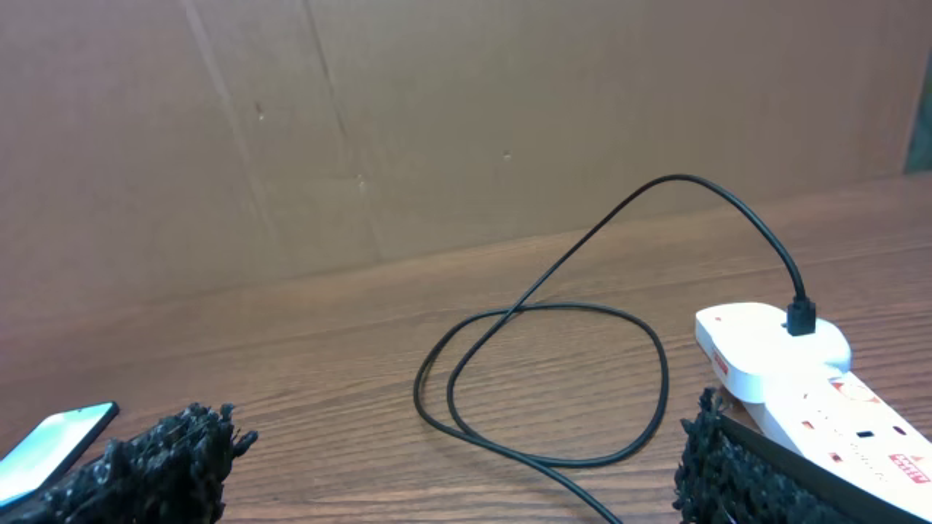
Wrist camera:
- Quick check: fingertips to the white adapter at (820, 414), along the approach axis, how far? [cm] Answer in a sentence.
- The gripper's remaining advance to be level with the white adapter at (820, 414) is 13.8 cm.
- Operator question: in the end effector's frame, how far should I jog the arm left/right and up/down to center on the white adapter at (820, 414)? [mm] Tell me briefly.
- It's 205 mm to the right and 121 mm down.
